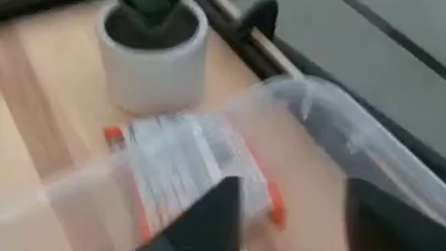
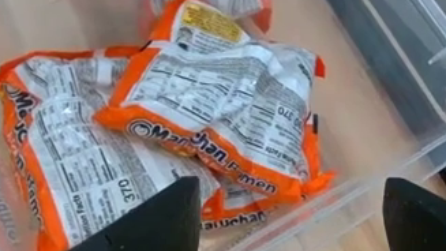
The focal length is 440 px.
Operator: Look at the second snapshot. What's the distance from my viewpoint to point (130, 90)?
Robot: It's about 24.3 centimeters away.
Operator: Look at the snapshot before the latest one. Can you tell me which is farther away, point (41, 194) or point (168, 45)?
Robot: The more distant is point (168, 45).
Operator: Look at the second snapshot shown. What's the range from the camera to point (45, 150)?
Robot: Around 22.3 centimeters.
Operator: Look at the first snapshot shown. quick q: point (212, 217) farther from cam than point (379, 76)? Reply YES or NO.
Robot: NO.
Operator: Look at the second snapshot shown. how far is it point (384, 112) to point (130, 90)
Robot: 24.2 centimeters
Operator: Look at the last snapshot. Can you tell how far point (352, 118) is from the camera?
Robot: Around 38.1 centimeters.
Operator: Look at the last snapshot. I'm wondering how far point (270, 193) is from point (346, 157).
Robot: They're about 12.1 centimeters apart.
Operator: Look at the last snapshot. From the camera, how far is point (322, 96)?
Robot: 38.4 centimeters.
